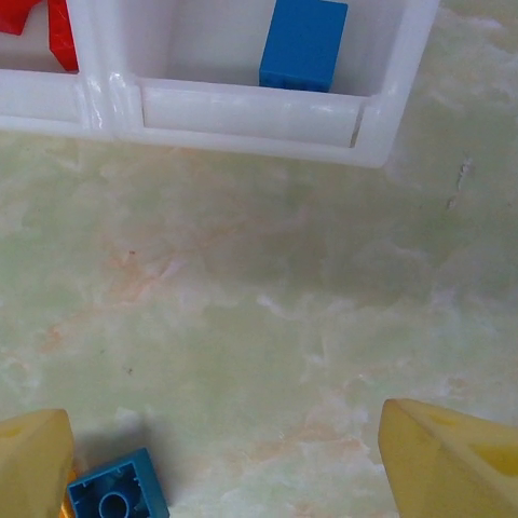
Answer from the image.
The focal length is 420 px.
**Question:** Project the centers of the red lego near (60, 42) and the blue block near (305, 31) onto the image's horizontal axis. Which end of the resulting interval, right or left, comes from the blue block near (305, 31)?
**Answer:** right

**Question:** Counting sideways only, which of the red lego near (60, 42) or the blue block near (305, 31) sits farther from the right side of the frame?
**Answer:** the red lego

